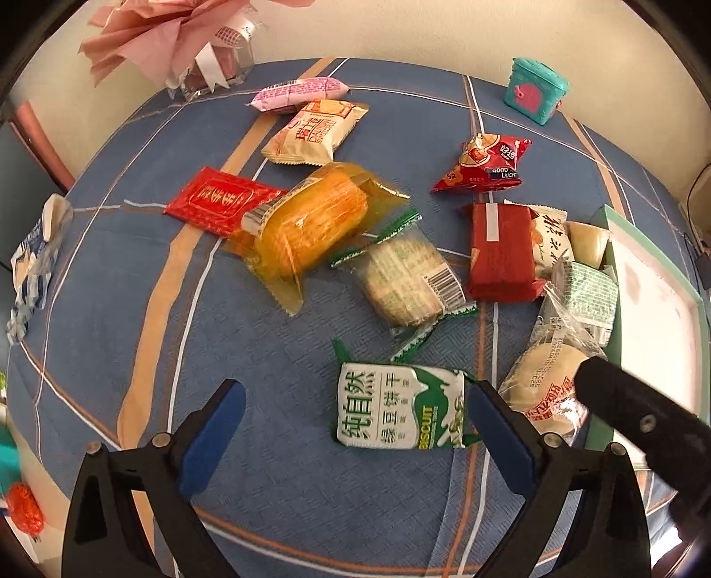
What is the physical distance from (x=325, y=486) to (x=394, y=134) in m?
0.28

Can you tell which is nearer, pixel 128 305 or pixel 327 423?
pixel 327 423

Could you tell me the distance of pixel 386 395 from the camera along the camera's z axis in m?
0.12

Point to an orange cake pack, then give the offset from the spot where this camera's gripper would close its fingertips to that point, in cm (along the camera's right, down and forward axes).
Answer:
(311, 231), offset (-2.2, -7.3, 0.9)

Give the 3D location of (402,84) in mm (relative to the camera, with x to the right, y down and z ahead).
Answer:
(63, -286, 264)

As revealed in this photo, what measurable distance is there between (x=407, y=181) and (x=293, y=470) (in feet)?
0.71

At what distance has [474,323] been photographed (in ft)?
0.52

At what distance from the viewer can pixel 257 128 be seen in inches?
9.14

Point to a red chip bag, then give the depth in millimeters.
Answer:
(485,165), 156 millimeters

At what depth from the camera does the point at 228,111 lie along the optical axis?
0.837 feet

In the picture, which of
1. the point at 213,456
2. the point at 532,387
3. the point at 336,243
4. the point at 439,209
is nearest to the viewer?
the point at 213,456

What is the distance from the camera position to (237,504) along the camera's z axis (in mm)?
119

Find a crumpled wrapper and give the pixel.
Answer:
(36, 254)

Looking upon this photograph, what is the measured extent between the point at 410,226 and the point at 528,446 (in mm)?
135

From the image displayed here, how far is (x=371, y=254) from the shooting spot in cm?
15.2

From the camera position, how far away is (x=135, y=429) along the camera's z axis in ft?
0.43

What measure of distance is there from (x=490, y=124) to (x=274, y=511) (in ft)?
1.31

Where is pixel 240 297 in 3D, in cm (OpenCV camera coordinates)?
(-7.3, -0.5, 16.5)

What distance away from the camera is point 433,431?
4.50 inches

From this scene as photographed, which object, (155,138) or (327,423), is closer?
(327,423)

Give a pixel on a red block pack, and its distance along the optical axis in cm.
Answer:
(502,249), 14.5 cm
